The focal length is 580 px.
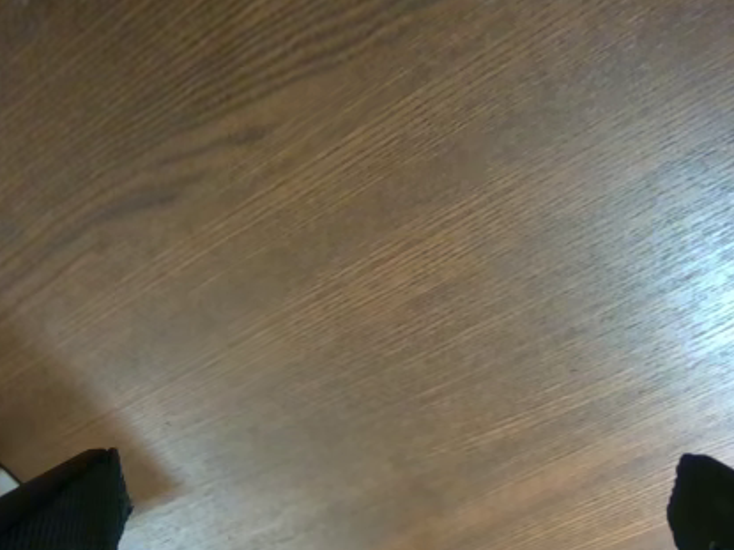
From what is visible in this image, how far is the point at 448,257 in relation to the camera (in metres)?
0.258

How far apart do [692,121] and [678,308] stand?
85mm

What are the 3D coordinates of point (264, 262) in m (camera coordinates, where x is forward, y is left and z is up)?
(0.270, 0.047, 0.006)

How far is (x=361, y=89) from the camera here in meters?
0.232

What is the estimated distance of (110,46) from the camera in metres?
0.237

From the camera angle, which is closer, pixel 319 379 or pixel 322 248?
pixel 322 248

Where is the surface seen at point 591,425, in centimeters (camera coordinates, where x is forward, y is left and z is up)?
(28.6, -11.4, -7.6)

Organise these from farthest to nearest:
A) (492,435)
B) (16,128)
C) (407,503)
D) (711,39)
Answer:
(407,503)
(492,435)
(16,128)
(711,39)

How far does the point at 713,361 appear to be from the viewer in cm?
26.4

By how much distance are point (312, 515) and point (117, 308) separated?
159mm

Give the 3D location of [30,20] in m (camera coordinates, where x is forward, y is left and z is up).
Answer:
(0.237, 0.136, 0.104)

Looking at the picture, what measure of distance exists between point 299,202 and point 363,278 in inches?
1.79

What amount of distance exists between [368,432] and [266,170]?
0.146 meters

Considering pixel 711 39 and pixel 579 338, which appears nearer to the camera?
pixel 711 39

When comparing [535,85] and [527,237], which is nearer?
[535,85]

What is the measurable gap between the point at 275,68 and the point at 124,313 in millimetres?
144

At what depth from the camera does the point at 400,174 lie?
24.5cm

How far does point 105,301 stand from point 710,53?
0.289 m

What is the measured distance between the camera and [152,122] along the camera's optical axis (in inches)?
9.78

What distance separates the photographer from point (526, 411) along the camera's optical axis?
0.942 ft

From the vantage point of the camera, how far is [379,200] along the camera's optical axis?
0.251 metres

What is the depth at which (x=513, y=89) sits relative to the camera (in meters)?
0.225

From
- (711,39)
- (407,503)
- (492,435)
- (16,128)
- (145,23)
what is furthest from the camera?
(407,503)
